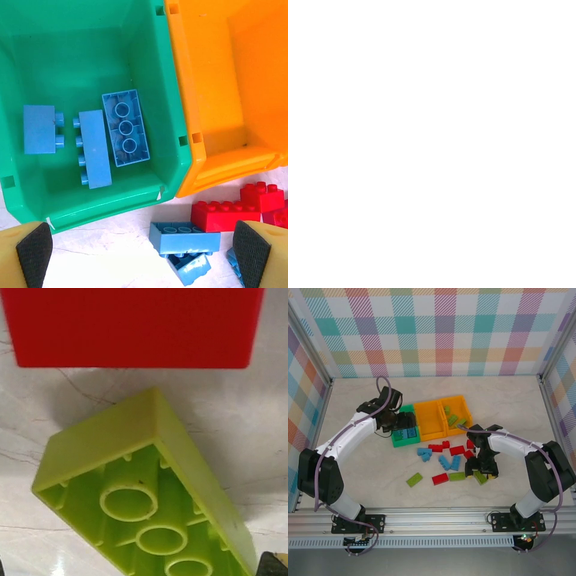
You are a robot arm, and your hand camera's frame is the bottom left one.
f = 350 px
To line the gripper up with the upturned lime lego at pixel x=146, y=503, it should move 4 millimetres right and 24 millimetres up.
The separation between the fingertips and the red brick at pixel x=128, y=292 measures 74 millimetres.
